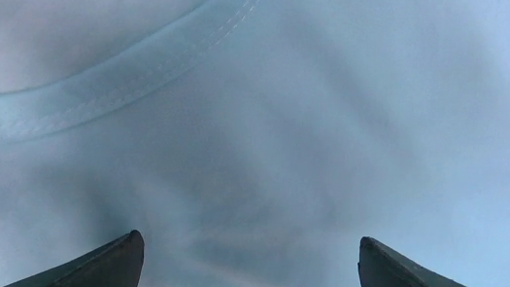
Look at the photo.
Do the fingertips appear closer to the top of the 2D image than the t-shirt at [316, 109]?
no
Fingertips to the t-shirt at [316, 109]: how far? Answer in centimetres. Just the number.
6.0
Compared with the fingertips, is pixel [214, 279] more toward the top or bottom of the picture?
bottom
